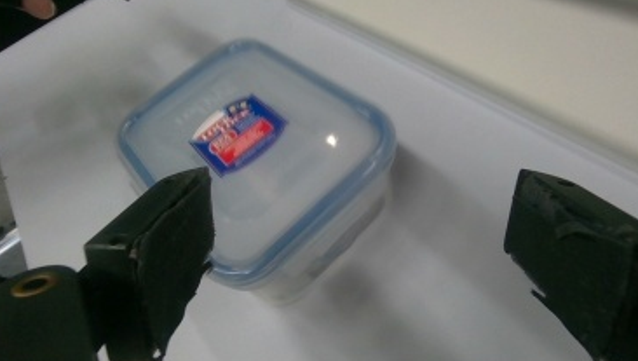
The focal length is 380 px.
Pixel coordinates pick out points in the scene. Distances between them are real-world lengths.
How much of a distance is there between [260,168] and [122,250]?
9.1cm

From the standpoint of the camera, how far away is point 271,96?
6.80 inches

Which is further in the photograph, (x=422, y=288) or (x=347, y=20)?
(x=347, y=20)

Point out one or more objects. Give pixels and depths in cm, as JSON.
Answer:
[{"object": "red-and-blue label", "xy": [241, 135], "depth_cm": 16.2}]

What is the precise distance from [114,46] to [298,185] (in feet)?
0.979

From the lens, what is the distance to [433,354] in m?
0.146

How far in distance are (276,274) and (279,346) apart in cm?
4.9

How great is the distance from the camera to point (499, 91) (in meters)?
0.192

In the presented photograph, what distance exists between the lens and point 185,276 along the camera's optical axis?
8.0cm

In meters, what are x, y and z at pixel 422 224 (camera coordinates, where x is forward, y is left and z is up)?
(0.176, -0.048, -0.020)

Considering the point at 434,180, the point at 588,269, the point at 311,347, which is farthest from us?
the point at 434,180

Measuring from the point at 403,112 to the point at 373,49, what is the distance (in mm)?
62

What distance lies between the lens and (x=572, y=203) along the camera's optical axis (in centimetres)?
7.4

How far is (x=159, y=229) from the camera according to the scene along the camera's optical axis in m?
0.070

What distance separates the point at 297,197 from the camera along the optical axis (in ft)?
0.458

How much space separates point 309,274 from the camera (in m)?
0.174

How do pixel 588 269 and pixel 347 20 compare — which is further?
pixel 347 20

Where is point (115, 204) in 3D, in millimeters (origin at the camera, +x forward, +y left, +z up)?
(233, 124, -15)
